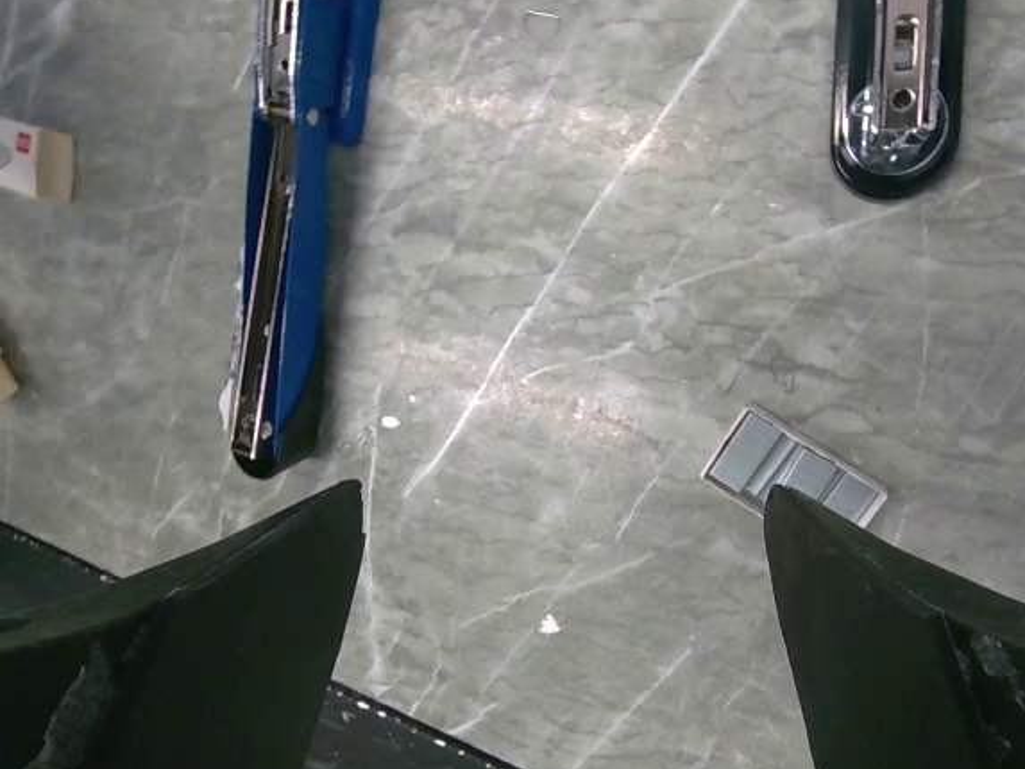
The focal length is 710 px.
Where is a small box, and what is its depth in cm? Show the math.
Position in the image: (38, 158)
Opposite edges: (36, 127), (36, 197)
Size in the image = 197 - 127 = 70 px
True size ~ 3.0 cm
Distance from the camera = focal length * true size / size in the image = 710 * 3.0 / 70 = 30.4 cm
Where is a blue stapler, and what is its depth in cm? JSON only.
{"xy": [315, 33], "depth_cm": 24.7}
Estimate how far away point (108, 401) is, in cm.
34.5
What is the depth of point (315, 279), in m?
0.28
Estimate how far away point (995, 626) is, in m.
0.07
